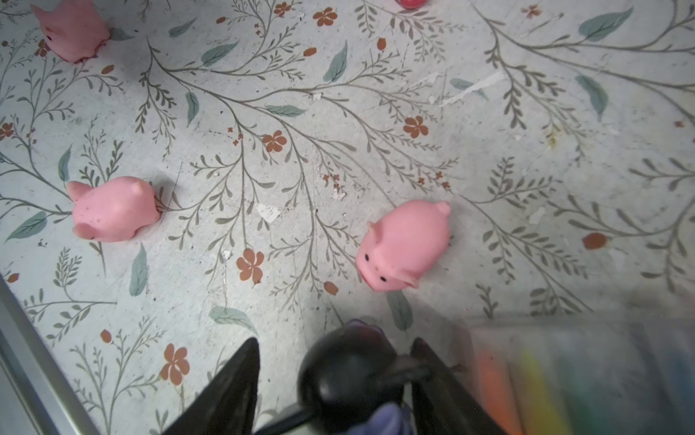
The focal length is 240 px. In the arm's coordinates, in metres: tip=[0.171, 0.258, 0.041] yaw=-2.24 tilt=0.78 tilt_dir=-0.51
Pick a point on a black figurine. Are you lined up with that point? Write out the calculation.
Black figurine: pixel (350, 377)
Spot straight below the gripper: (332, 351)
Offset right in the picture ≈ 0.009 m
Offset up in the picture ≈ -0.003 m
Picture right, in the arm's axes = (cos(yaw), sin(yaw)) = (cos(-2.24), sin(-2.24)) = (-0.620, -0.784)
Picture up, in the arm's axes = (-sin(yaw), cos(yaw)) = (0.784, -0.620)
Move = offset right × picture right + offset up × picture up = 0.009 × (-0.620, -0.784) + (-0.003) × (0.784, -0.620) = (-0.008, -0.005) m
Goal = tip + move = (0.171, 0.258) + (-0.008, -0.005) = (0.163, 0.253) m
Distance to move = √((-0.008)² + (-0.005)²) = 0.009 m
Lined up (within 0.02 m)? 0.009 < 0.02, so yes
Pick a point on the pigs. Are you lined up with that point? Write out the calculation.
Pigs: pixel (404, 244)
Spot straight below the gripper: (332, 351)
Offset right in the picture ≈ 0.031 m
Offset up in the picture ≈ 0.038 m
Picture right, in the arm's axes = (cos(yaw), sin(yaw)) = (cos(-2.24), sin(-2.24)) = (-0.620, -0.784)
Picture up, in the arm's axes = (-sin(yaw), cos(yaw)) = (0.784, -0.620)
Move = offset right × picture right + offset up × picture up = 0.031 × (-0.620, -0.784) + 0.038 × (0.784, -0.620) = (0.011, -0.048) m
Goal = tip + move = (0.171, 0.258) + (0.011, -0.048) = (0.182, 0.210) m
Distance to move = √(0.011² + (-0.048)²) = 0.049 m
Lined up (within 0.02 m)? 0.049 ≥ 0.02, so no
